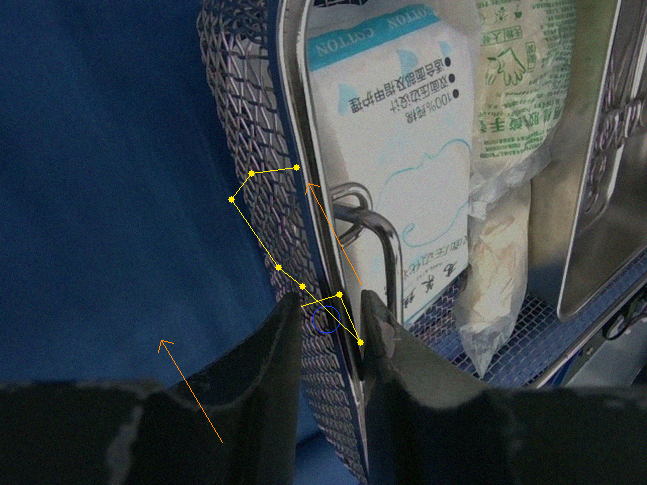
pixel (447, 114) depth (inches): 6
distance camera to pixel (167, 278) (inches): 6
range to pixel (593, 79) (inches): 8
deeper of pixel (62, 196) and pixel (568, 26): pixel (568, 26)
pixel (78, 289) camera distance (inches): 6
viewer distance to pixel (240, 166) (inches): 6
